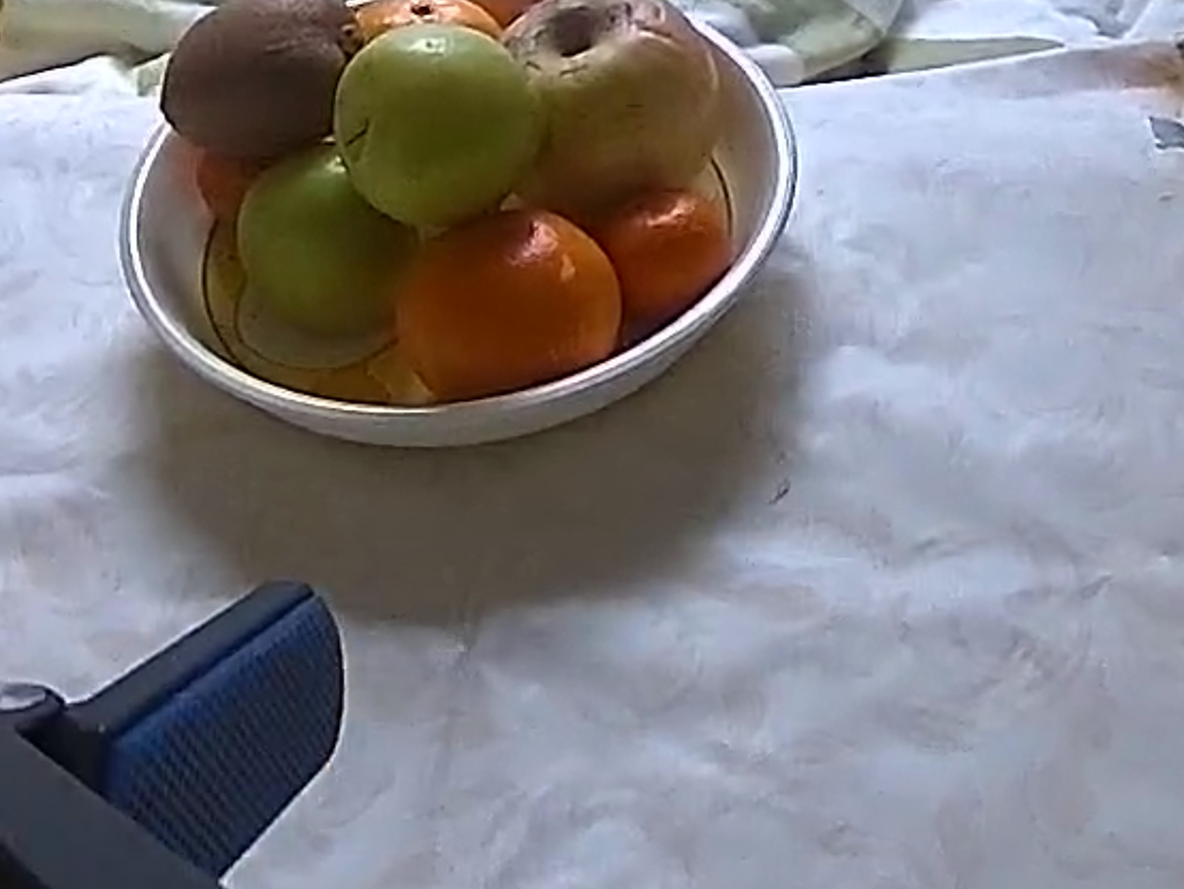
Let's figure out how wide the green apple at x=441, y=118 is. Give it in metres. ~0.052 metres
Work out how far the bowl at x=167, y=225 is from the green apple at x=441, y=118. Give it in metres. ~0.115 metres
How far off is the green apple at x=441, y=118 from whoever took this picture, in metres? ~0.392 metres
